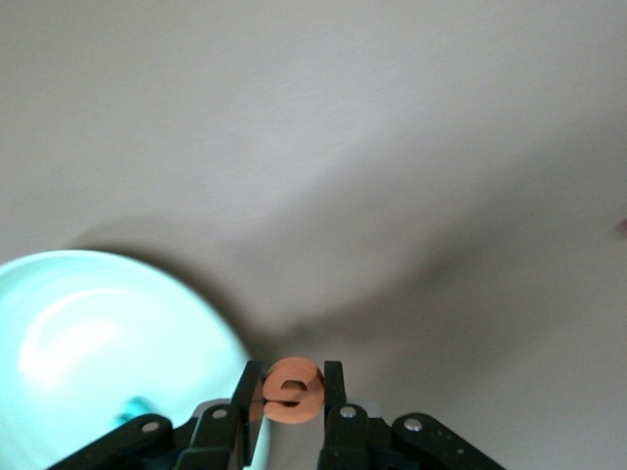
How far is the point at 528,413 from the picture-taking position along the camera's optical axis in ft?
0.719

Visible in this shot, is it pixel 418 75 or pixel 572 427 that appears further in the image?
pixel 572 427

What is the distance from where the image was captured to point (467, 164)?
7.84 inches

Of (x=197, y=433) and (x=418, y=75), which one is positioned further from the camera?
(x=418, y=75)

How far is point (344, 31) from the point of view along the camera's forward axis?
19.4 centimetres

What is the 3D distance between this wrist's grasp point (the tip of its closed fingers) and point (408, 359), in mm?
85

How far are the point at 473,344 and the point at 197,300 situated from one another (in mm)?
156

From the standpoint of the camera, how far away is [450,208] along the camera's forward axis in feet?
0.669

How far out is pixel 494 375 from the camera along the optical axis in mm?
217

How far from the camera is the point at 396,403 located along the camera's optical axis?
0.225m

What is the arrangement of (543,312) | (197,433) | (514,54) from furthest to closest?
(543,312) > (514,54) > (197,433)

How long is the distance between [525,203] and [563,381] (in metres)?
0.105

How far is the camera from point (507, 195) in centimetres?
20.0

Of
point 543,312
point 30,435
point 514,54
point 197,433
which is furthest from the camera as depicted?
point 30,435

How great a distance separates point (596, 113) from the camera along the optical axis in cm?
19.0

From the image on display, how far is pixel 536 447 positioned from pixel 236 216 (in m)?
0.222

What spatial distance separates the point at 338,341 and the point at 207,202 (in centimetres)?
11.0

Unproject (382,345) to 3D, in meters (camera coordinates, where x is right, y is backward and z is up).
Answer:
(0.038, -0.220, -0.061)

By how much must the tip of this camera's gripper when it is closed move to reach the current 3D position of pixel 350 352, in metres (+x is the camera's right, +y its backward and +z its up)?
(0.030, -0.058, -0.004)

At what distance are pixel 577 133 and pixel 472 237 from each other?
0.240 feet

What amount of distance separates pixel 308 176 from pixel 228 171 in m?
0.044

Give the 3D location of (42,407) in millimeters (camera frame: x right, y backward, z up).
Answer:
(-172, -237, -106)

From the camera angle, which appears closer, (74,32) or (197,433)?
(197,433)

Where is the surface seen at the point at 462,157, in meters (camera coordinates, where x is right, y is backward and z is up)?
(0.077, -0.199, 0.043)

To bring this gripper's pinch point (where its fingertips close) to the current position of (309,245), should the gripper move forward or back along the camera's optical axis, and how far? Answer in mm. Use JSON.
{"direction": "forward", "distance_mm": 49}

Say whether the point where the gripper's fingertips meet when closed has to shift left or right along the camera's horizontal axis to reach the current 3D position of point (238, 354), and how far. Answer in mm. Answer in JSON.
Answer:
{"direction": "left", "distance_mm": 32}

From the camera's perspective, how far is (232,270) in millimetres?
219
